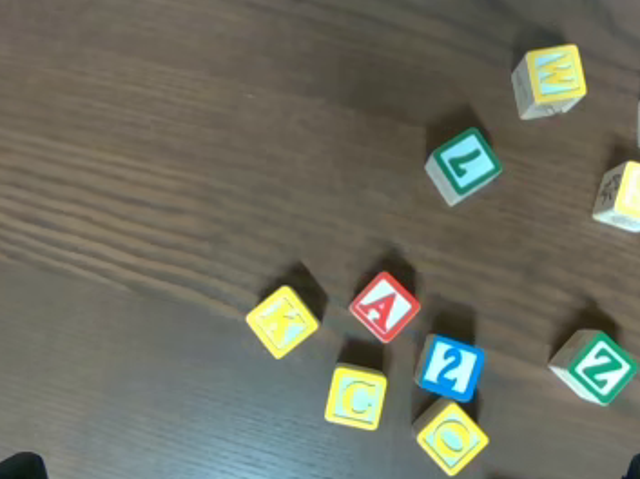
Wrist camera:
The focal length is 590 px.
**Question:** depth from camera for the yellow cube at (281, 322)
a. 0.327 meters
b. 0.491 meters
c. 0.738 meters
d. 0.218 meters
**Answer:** a

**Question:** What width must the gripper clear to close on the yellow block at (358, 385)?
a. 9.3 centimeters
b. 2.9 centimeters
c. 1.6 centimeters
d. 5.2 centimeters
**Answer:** b

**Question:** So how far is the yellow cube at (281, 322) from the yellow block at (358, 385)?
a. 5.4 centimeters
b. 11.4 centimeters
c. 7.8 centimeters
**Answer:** a

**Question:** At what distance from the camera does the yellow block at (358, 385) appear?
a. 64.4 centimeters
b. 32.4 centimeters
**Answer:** b

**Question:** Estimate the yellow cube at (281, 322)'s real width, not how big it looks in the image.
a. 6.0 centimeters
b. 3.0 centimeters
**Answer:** b

